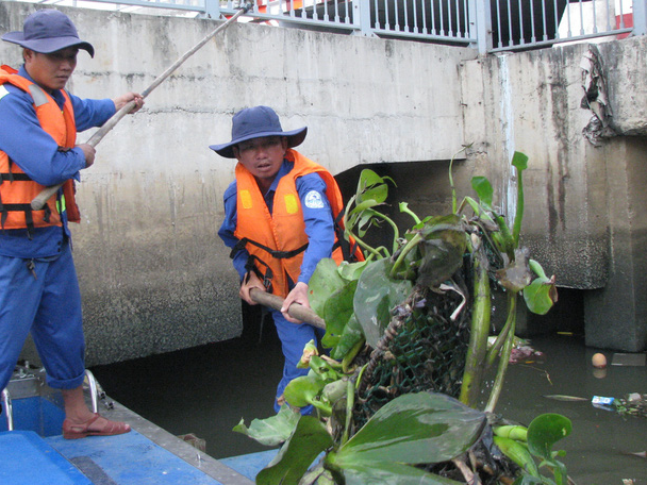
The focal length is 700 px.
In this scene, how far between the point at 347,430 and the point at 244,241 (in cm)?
215

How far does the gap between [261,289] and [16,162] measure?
3.90 feet

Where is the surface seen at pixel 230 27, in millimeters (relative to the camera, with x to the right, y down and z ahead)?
(-675, -1561, 5047)

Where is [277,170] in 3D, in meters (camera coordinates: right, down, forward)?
(-0.21, -0.33, 3.22)

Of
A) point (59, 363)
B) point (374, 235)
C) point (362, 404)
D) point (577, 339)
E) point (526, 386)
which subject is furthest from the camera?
point (374, 235)

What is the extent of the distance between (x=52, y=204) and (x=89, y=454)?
1.00 meters

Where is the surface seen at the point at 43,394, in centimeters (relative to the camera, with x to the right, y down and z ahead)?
(-130, 70, 320)

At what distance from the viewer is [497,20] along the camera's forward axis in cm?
682

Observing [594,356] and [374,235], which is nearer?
[594,356]

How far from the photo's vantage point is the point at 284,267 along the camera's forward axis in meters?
3.31

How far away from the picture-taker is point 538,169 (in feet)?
20.9

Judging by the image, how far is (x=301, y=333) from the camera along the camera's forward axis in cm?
321

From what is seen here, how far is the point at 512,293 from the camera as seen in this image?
128 centimetres

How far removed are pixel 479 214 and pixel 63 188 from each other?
6.98ft

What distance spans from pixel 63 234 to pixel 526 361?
4.40 meters

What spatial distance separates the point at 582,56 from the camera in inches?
233

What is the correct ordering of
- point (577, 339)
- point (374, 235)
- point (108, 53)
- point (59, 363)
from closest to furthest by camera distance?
point (59, 363), point (108, 53), point (577, 339), point (374, 235)

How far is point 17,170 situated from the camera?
2.63 m

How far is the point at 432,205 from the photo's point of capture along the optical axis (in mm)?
7074

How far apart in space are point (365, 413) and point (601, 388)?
15.0ft

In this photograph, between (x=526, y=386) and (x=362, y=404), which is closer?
(x=362, y=404)

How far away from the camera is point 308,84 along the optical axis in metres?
5.53

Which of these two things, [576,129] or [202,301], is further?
[576,129]
